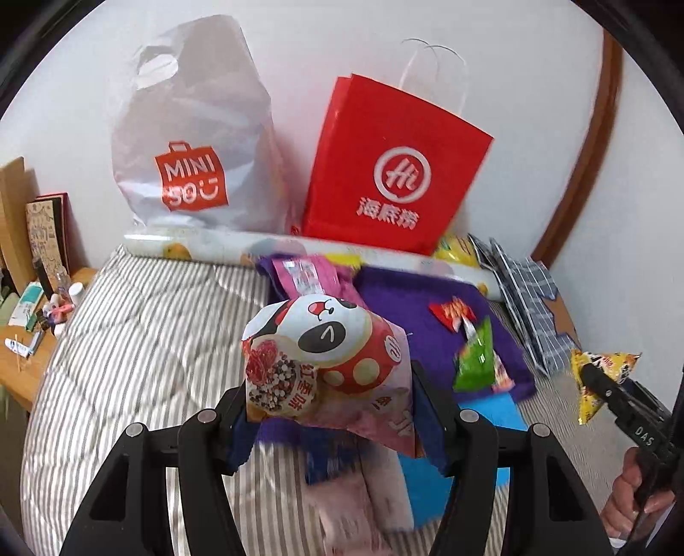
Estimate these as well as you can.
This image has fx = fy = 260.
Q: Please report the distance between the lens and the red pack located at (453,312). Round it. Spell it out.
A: thirty-five centimetres
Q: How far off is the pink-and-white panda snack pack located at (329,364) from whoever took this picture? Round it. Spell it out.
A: eight centimetres
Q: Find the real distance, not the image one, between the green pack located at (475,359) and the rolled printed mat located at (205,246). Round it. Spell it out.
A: thirty-five centimetres
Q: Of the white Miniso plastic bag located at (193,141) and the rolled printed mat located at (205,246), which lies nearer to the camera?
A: the white Miniso plastic bag
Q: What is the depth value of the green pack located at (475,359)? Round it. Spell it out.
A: twenty-six centimetres
